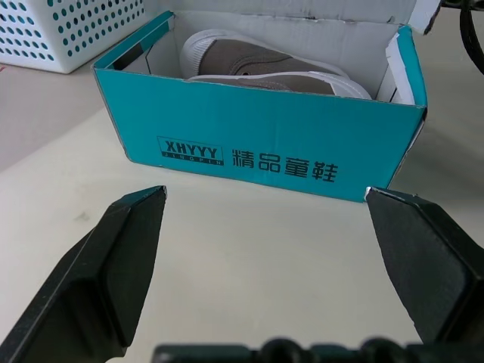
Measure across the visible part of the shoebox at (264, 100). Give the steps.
True span ~ 19.3 cm
Endpoints: (104, 100), (426, 100)
Span in pixels = 426 - 104 = 322 px
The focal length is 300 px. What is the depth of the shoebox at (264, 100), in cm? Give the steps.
Distance from the camera = focal length * true span / span in pixels = 300 * 19.3 / 322 = 18.0 cm
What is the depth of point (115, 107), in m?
0.196
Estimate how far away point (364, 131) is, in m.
0.160
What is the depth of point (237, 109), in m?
0.170
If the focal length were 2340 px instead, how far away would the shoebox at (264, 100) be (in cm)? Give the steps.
Distance from the camera = focal length * true span / span in pixels = 2340 * 19.3 / 322 = 140.3 cm
